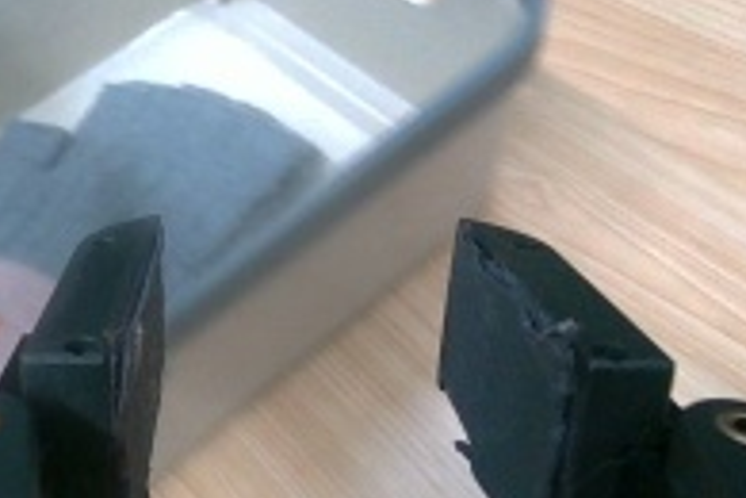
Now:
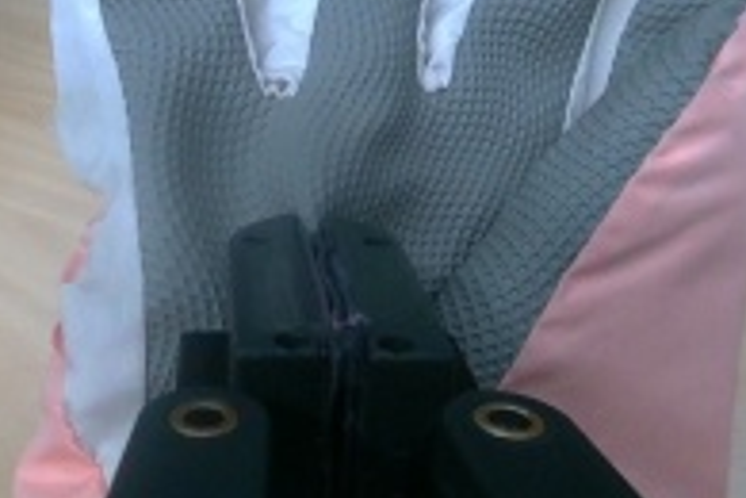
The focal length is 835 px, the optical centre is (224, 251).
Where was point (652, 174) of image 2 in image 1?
out of view
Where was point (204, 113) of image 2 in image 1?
out of view
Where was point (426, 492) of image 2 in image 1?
on the gripper
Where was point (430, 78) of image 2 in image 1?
out of view
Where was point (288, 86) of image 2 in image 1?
out of view
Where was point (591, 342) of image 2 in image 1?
out of view
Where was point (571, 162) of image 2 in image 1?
out of view
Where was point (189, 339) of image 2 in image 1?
on the gripper
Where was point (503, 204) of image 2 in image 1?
out of view
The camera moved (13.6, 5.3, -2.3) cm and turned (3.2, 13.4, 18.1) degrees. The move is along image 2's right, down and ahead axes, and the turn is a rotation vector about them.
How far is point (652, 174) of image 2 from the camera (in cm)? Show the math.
In image 1: out of view, so can't triangulate
Depth ≈ 9.9 cm
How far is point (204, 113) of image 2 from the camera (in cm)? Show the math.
In image 1: out of view, so can't triangulate
Depth ≈ 11.4 cm
